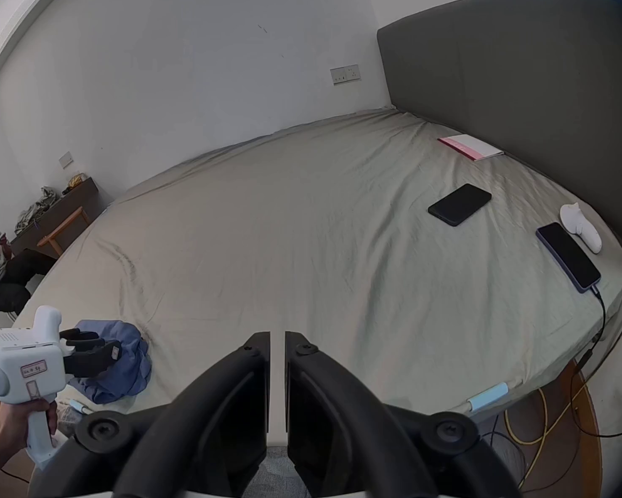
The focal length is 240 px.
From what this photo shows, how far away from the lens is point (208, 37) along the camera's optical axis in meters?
0.904

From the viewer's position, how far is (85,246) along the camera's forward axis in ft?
2.542

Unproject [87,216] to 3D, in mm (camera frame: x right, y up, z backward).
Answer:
(-1547, 208, -1151)

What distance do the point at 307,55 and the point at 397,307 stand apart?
140.0 centimetres

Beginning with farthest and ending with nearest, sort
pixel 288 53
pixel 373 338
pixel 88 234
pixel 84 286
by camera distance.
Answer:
pixel 288 53 → pixel 88 234 → pixel 84 286 → pixel 373 338

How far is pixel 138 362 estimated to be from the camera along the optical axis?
281 millimetres

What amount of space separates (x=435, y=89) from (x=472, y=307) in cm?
94.3

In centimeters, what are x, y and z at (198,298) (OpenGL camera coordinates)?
(-20.6, -9.6, -40.6)

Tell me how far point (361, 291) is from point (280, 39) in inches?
55.14

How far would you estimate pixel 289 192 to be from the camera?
65.4cm

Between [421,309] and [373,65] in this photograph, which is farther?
[373,65]

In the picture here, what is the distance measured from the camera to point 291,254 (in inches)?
17.76

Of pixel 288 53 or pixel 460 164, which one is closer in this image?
pixel 460 164

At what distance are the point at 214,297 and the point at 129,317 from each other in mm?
213

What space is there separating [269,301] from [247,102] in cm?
129.2

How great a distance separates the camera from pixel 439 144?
70.8 centimetres

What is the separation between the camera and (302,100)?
124.0 centimetres

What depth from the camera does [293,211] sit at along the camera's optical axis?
1.874 feet

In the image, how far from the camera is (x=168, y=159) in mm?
1327

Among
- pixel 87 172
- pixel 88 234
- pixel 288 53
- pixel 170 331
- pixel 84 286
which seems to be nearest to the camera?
pixel 170 331

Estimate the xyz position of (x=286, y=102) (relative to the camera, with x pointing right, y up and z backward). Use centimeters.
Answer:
(-12.3, 86.4, -123.3)

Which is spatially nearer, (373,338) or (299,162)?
(373,338)

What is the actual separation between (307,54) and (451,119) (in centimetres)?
87.1
